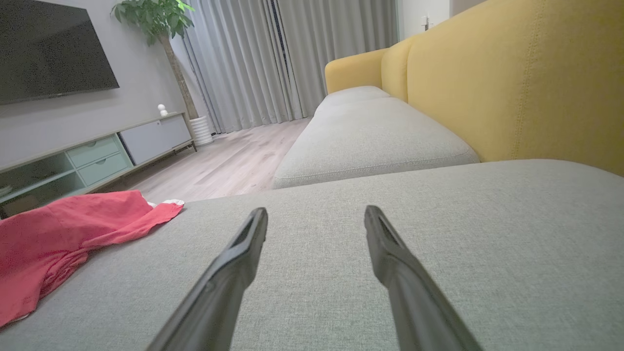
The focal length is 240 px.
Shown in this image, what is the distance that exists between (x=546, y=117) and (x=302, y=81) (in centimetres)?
342.6

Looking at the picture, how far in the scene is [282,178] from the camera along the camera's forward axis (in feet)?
2.183

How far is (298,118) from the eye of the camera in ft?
12.168

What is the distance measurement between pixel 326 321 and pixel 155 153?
2.733 m

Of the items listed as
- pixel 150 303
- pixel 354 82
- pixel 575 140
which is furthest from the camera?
pixel 354 82

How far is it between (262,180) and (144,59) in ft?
8.185

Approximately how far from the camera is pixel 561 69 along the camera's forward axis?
418mm

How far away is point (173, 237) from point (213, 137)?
3757 millimetres

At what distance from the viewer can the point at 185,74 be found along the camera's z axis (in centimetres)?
336.4

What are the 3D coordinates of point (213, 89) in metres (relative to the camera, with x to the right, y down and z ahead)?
(-1.516, -1.619, 3.676)

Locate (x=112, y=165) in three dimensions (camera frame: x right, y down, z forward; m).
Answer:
(-1.661, -0.242, 1.957)

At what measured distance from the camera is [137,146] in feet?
7.124

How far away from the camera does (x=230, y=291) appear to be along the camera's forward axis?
0.070 m

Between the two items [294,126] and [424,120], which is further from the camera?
[294,126]

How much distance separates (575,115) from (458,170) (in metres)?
0.285

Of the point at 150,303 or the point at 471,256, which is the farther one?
the point at 150,303

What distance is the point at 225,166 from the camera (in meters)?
2.114

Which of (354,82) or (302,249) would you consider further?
(354,82)

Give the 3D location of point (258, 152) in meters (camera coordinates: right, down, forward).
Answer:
(-0.525, -0.409, 2.330)

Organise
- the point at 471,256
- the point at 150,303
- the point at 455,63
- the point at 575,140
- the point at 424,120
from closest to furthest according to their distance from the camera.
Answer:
1. the point at 471,256
2. the point at 150,303
3. the point at 575,140
4. the point at 455,63
5. the point at 424,120

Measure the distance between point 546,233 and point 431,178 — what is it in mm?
181

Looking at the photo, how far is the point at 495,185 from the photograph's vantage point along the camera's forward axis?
337 mm

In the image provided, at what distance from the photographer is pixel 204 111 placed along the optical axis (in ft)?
12.465
